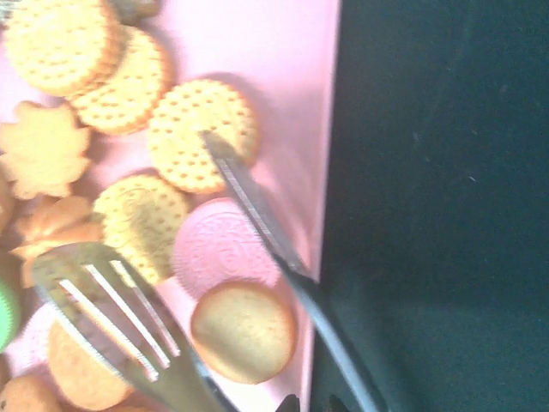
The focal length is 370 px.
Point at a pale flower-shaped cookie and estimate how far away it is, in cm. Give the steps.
Pixel: (42, 142)
Edges: (42, 107), (44, 194)
Apparent size = sqrt((44 - 42)^2 + (194 - 107)^2) = 87 px
Actual size: about 3.7 cm
Distance from the camera = focal length * actual size / apparent size = 370 * 3.7 / 87 = 15.7 cm
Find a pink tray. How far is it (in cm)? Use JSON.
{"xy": [259, 45], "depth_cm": 16.2}
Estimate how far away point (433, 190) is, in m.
0.151
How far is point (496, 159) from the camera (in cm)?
14.9
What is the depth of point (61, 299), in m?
0.107
